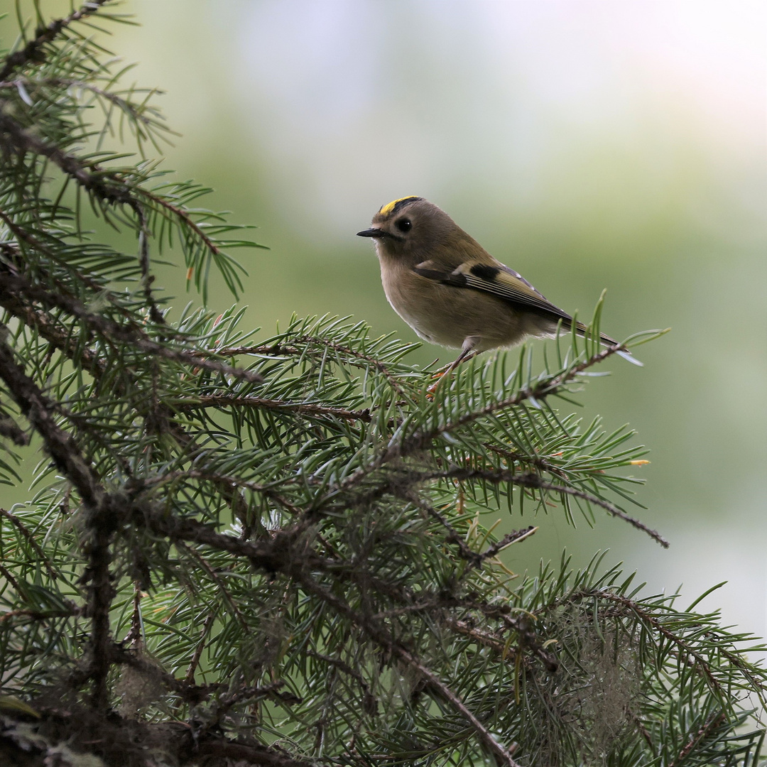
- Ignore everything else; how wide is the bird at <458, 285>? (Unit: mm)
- 32 mm
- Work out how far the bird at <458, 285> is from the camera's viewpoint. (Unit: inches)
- Close to 12.9 in.
